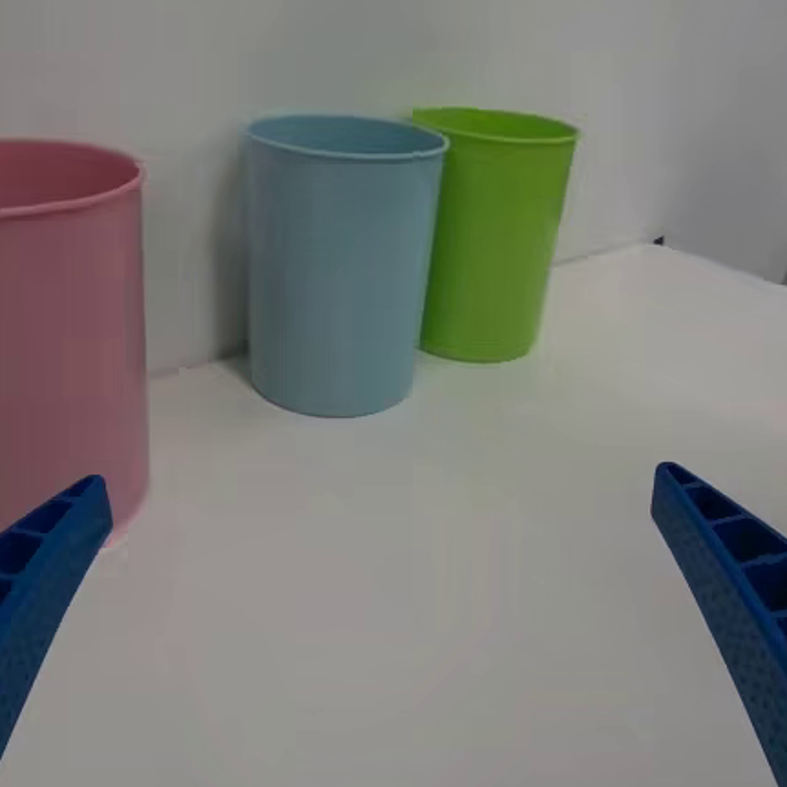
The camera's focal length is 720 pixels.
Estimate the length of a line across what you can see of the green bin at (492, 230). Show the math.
Real span ≈ 25.8 cm
Edges: (495, 110), (495, 362)
Span in pixels = 362 - 110 = 252 px
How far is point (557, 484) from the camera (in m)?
0.534
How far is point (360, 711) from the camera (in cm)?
35.6
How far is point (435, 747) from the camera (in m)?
0.342
